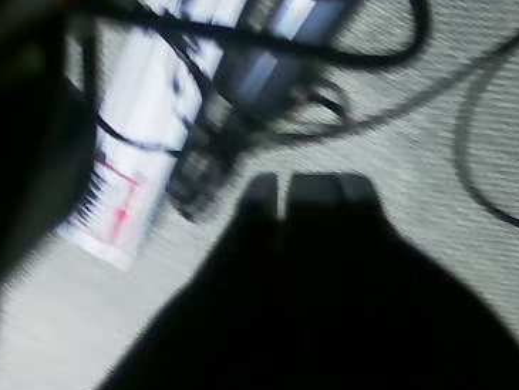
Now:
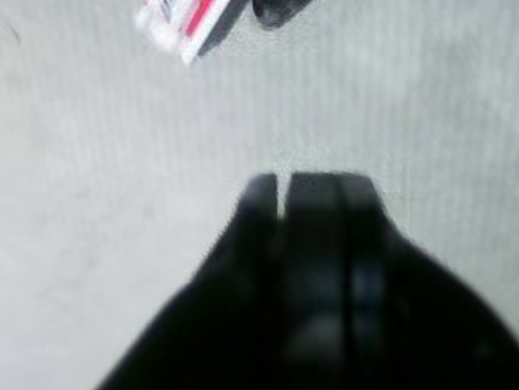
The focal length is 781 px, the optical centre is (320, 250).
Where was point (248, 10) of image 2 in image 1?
[169, 208]
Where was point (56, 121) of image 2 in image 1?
[16, 301]
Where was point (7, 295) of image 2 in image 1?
out of view
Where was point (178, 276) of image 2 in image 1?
out of view
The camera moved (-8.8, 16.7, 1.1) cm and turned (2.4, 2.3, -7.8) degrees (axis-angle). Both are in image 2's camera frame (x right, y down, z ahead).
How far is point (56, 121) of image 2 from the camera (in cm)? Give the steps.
Match in image 1: (16, 301)
Lens distortion: small
Without the rotation = (16, 301) rotated by (-2.4, -2.3, 7.8) degrees = (-28, 290)
Disparity in y = 290 − 121 = 169 px
Pixels from centre = 290 − 250 = 40 px
Depth = (focal length × move down − pixels from centre × move ahead) ÷ disparity = (781 × 16.7 − 40 × 1.1) ÷ 169 = (13042.7 − 44) ÷ 169 = 12998.7 ÷ 169 = 76.9 cm
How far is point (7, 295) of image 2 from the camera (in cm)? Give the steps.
Match in image 1: out of view, so can't triangulate
Depth ≈ 92.0 cm
